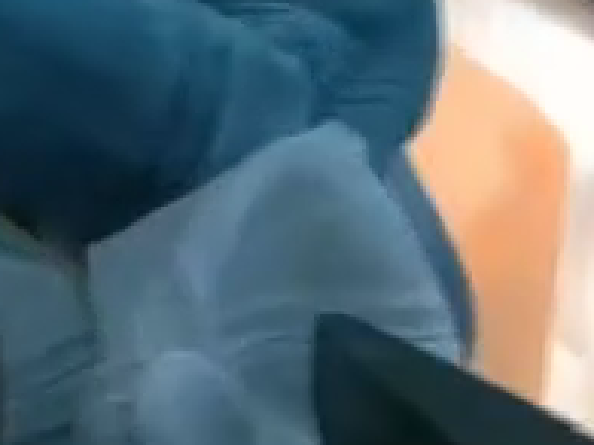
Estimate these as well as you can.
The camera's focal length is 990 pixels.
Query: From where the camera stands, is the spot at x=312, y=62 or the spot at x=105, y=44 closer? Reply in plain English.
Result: Of the spot at x=312, y=62 and the spot at x=105, y=44, the camera is closer to the spot at x=105, y=44.
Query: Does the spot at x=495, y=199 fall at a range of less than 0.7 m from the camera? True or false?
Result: true
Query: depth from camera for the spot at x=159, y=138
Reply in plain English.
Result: From where the picture was taken, the spot at x=159, y=138 is about 0.206 m away.
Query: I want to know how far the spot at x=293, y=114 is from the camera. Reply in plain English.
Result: The camera depth at the spot at x=293, y=114 is 0.235 m.
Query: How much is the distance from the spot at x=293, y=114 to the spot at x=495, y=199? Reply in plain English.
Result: The spot at x=293, y=114 and the spot at x=495, y=199 sit about 0.160 m from each other.
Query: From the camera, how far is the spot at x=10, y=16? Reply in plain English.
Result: In camera coordinates, the spot at x=10, y=16 has a depth of 0.192 m.
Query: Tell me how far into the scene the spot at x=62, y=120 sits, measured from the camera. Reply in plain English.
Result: Measured from the camera, the spot at x=62, y=120 is 0.199 m away.
